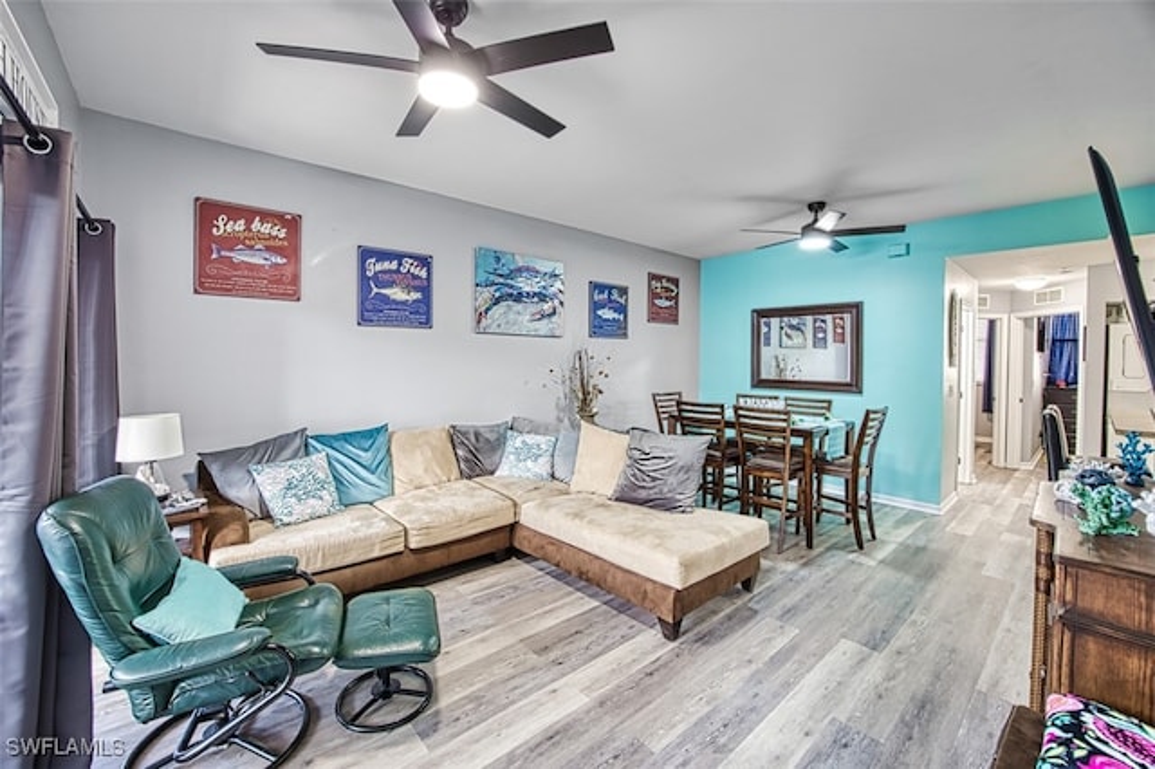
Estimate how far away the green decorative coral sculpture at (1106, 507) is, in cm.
144.7
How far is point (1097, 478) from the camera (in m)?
1.81
